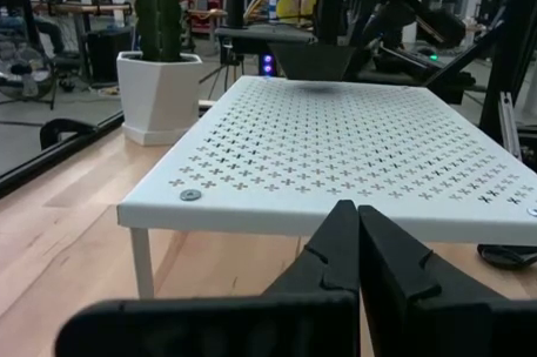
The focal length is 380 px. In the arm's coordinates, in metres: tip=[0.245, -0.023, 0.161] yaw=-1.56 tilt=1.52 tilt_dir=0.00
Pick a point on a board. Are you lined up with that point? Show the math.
Board: at (357, 150)
Where the gripper would land if lowered straight down: (349, 318)
Gap right in the picture: about 0.014 m
Gap up in the picture: about 0.145 m
Picture right, in the arm's axes = (cos(yaw), sin(yaw)) = (cos(-1.56), sin(-1.56)) = (0.011, -1.000)
Picture up, in the arm's axes = (-sin(yaw), cos(yaw)) = (1.000, 0.011)
Move = gap right * picture right + gap up * picture up = 0.014 * (0.011, -1.000) + 0.145 * (1.000, 0.011) = (0.145, -0.012) m
Target = tip + move = (0.245, -0.023) + (0.145, -0.012) = (0.390, -0.035) m
Distance to move = sqrt(0.145^2 + (-0.012)^2) = 0.145 m
Lined up (within 0.02 m)? 0.145 >= 0.02, so no
